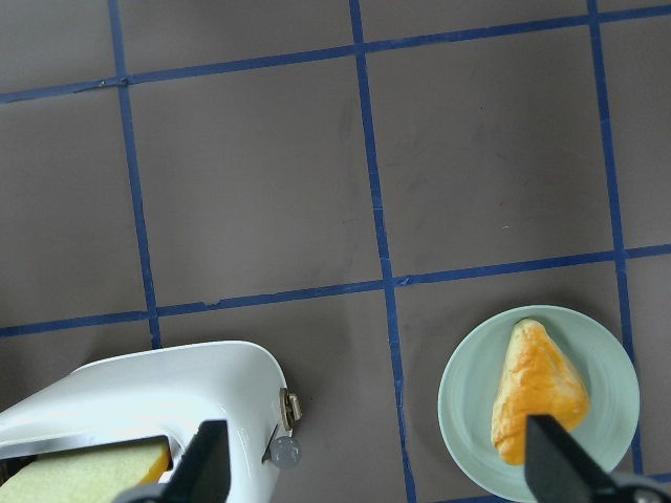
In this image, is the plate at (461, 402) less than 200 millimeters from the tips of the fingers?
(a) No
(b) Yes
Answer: a
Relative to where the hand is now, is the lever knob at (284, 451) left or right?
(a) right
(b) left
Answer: b
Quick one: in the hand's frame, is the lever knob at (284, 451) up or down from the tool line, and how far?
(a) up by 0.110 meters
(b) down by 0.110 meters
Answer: b
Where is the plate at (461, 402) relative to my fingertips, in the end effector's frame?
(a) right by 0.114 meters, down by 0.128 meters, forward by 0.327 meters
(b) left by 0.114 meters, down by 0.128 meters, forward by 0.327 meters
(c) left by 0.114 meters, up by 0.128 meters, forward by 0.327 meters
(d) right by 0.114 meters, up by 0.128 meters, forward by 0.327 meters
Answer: a
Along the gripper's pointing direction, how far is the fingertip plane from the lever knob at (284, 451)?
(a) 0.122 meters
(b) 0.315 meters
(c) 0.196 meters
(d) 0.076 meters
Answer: c
